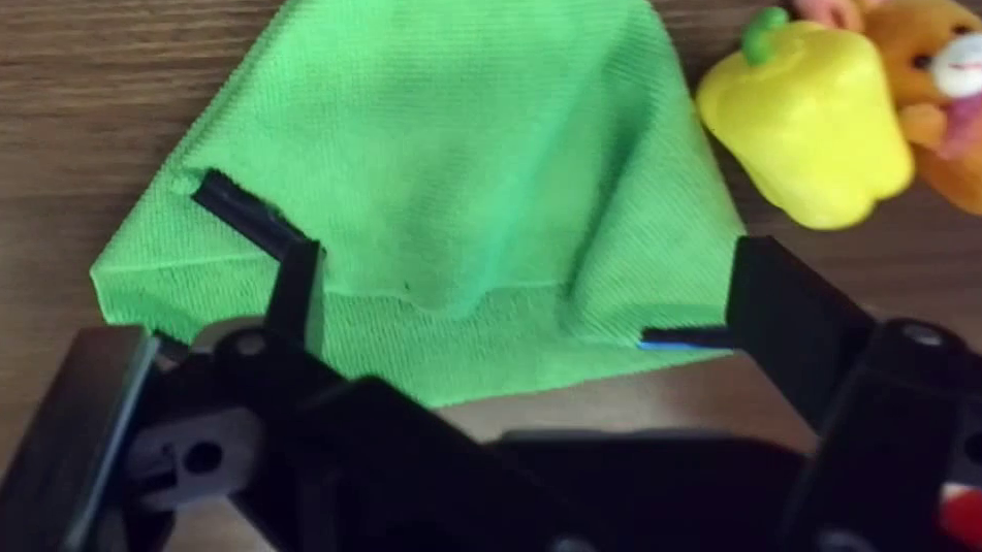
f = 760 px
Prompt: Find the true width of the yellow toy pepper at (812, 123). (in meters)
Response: 0.066

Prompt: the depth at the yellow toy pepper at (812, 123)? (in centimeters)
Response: 22.1

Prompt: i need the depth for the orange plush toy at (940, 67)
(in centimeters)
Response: 21.9

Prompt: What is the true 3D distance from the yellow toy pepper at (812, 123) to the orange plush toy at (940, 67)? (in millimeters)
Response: 40

